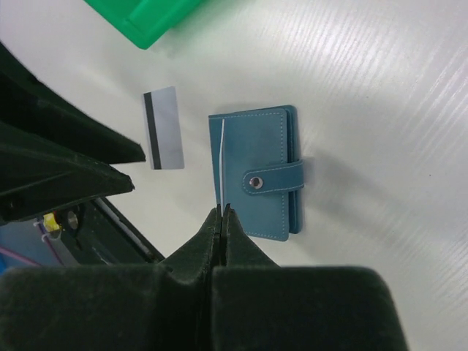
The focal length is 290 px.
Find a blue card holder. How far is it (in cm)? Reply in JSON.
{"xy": [254, 142], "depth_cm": 23.1}
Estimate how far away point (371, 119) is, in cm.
19.4
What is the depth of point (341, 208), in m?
0.22
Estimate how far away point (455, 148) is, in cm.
17.1
